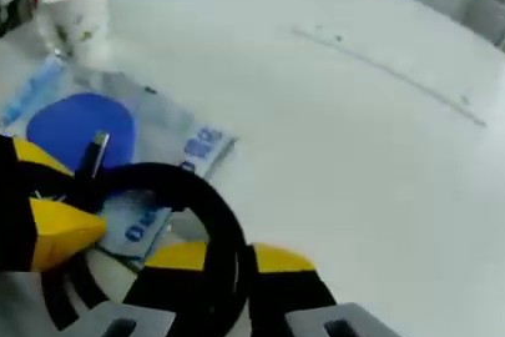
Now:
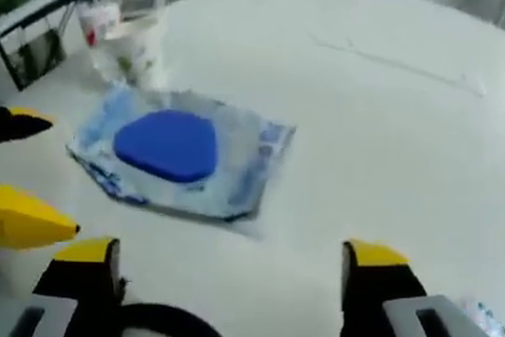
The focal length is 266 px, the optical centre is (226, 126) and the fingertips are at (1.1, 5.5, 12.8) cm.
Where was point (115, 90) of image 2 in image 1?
[46, 62]
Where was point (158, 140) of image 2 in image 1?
[70, 129]
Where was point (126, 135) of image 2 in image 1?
[42, 118]
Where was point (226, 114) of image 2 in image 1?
[154, 106]
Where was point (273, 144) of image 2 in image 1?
[200, 159]
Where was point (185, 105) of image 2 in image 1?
[113, 89]
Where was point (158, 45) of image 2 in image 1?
[102, 14]
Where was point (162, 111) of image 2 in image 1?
[86, 94]
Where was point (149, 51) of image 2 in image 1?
[87, 20]
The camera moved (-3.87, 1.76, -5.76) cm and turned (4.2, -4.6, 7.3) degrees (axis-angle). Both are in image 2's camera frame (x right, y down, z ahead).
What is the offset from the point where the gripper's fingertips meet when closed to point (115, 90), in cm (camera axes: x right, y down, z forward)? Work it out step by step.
Match in image 1: (46, 62)
Lens distortion: too large to triangulate
Estimated depth ~ 29.5 cm
Right of the camera ~ -13.3 cm
Down from the camera ~ -4.3 cm
Offset = (right, down, depth) - fingertips = (-13.3, -4.3, 29.5) - (1.1, 5.5, 12.8) = (-14.4, -9.8, 16.7) cm
Between the fingers? no
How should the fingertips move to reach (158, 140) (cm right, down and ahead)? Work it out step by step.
Match in image 1: (70, 129)
Lens distortion: too large to triangulate
Estimated depth ~ 24.0 cm
Right of the camera ~ -6.3 cm
Down from the camera ~ 1.3 cm
Offset = (right, down, depth) - fingertips = (-6.3, 1.3, 24.0) - (1.1, 5.5, 12.8) = (-7.4, -4.2, 11.2) cm
Between the fingers? no
